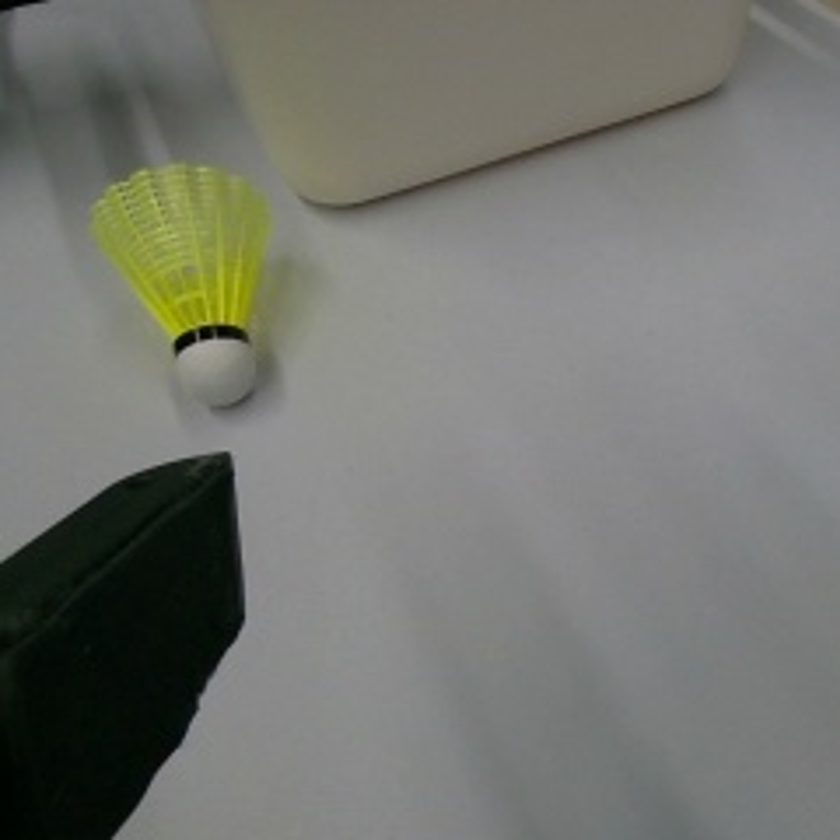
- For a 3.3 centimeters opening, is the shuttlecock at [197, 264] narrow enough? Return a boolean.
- false
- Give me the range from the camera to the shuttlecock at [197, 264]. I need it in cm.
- approx. 27.1 centimeters
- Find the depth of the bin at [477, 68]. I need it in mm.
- approx. 313 millimeters
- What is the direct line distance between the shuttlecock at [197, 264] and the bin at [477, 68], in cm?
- approx. 13.9 centimeters
